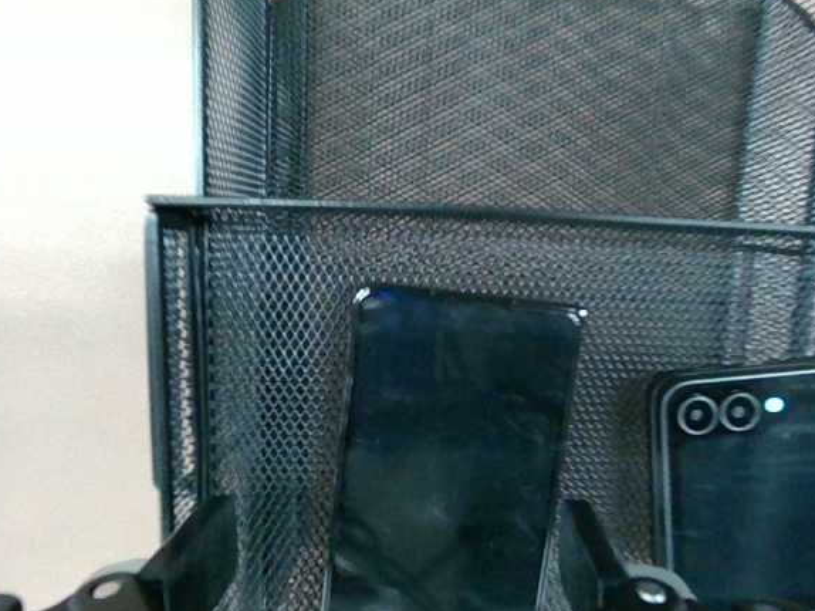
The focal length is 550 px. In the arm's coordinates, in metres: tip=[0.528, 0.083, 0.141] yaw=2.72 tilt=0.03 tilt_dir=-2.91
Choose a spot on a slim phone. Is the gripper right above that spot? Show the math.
Slim phone: pixel (459, 465)
Where the gripper would land: (404, 493)
Error right in the image ≈ 0.017 m
Error up in the image ≈ 0.010 m
Image right, in the arm's axes = (cos(yaw), sin(yaw)) = (cos(2.72), sin(2.72)) = (-0.912, 0.409)
Image up, in the arm's axes = (-sin(yaw), cos(yaw)) = (-0.409, -0.912)
Move = error right * image right + error up * image up = 0.017 * (-0.912, 0.409) + 0.010 * (-0.409, -0.912) = (-0.020, -0.002) m
New position = tip + move = (0.528, 0.083) + (-0.020, -0.002) = (0.508, 0.081) m
Length of the move = sqrt((-0.020)^2 + (-0.002)^2) = 0.02010 m
Lined up (within 0.02 m)? 0.02010 >= 0.02, so no
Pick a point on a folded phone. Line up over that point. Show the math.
Folded phone: pixel (775, 465)
Where the gripper would land: (404, 493)
Error right in the image ≈ 0.118 m
Error up in the image ≈ 0.009 m
Image right, in the arm's axes = (cos(yaw), sin(yaw)) = (cos(2.72), sin(2.72)) = (-0.912, 0.409)
Image up, in the arm's axes = (-sin(yaw), cos(yaw)) = (-0.409, -0.912)
Move = error right * image right + error up * image up = 0.118 * (-0.912, 0.409) + 0.009 * (-0.409, -0.912) = (-0.111, 0.040) m
New position = tip + move = (0.528, 0.083) + (-0.111, 0.040) = (0.417, 0.123) m
Length of the move = sqrt((-0.111)^2 + 0.040^2) = 0.118 m
Lined up before the move (within 0.02 m)? 0.118 >= 0.02, so no
